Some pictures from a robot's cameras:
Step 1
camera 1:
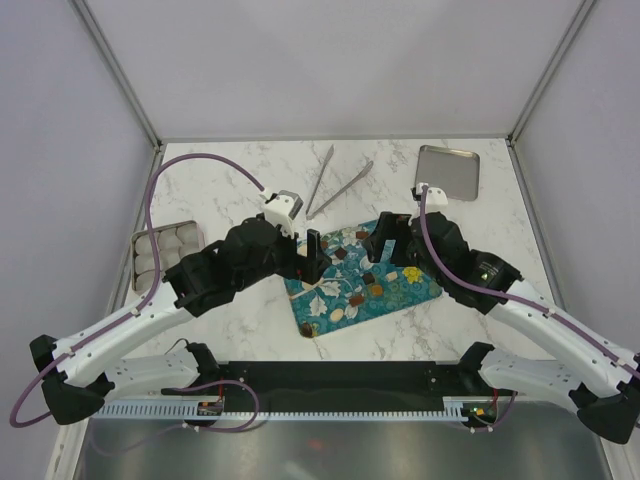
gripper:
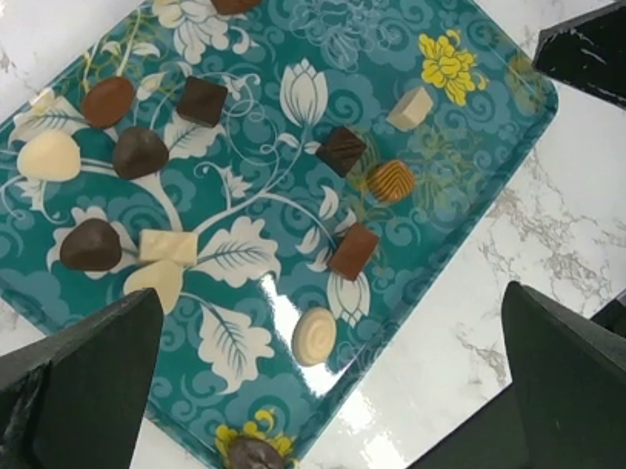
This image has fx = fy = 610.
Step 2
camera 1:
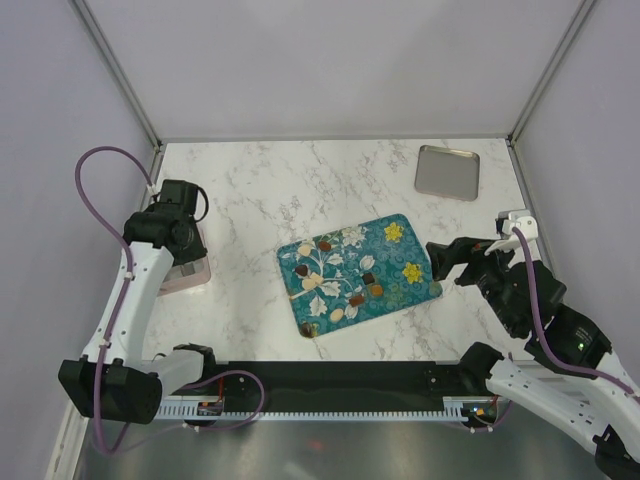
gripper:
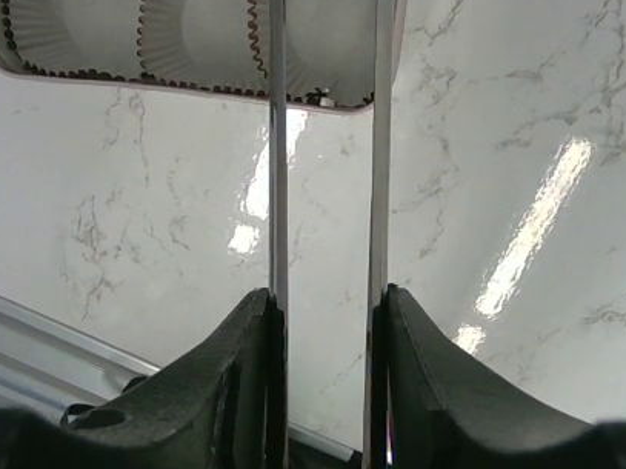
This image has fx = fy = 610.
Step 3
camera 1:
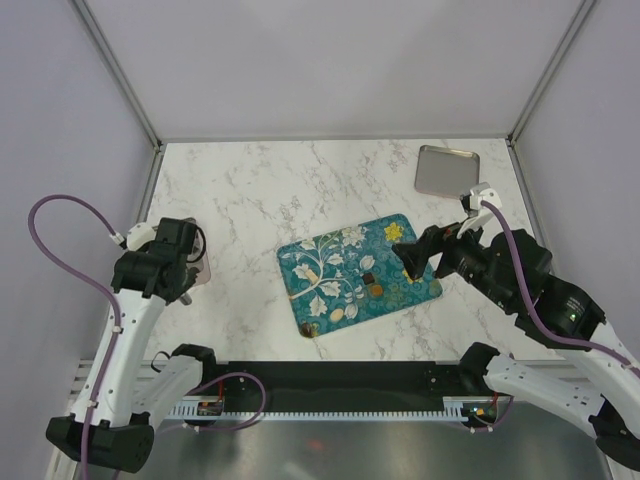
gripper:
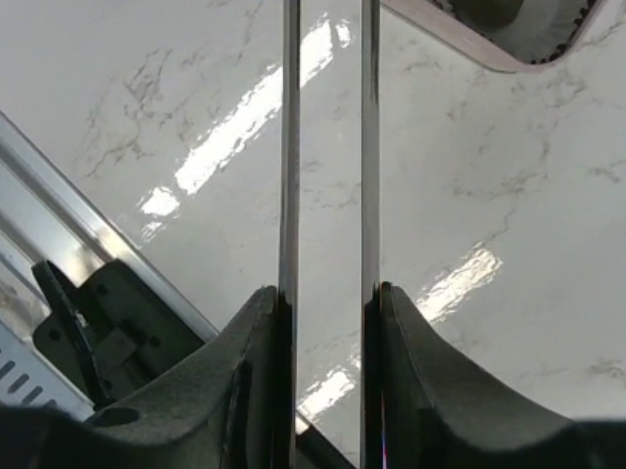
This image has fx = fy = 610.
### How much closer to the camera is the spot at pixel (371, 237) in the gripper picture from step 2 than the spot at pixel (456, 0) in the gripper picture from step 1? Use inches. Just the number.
5.5

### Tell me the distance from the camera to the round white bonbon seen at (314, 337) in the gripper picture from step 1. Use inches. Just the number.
15.1

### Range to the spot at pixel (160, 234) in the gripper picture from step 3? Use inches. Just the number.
13.0

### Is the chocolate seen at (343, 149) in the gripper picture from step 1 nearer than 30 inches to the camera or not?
Yes.

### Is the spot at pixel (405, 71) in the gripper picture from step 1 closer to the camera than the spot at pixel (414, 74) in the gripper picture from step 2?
No.

